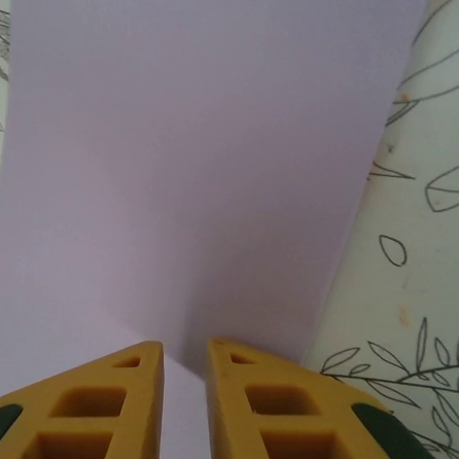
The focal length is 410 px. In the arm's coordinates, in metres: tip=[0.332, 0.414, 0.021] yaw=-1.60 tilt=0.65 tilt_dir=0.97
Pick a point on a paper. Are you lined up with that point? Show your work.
Paper: pixel (199, 109)
Going straight down, the gripper lands at: (195, 352)
Gap right in the image ≈ 0.001 m
Gap up in the image ≈ 0.056 m
Image right, in the arm's axes = (cos(yaw), sin(yaw)) = (cos(-1.60), sin(-1.60)) = (-0.029, -1.000)
Image up, in the arm's axes = (-sin(yaw), cos(yaw)) = (1.000, -0.029)
Move = gap right × image right + gap up × image up = 0.001 × (-0.029, -1.000) + 0.056 × (1.000, -0.029) = (0.056, -0.003) m
New position = tip + move = (0.332, 0.414) + (0.056, -0.003) = (0.388, 0.411) m
Length of the move = √(0.056² + (-0.003)²) = 0.056 m
Lined up (within 0.02 m)? 0.056 ≥ 0.02, so no
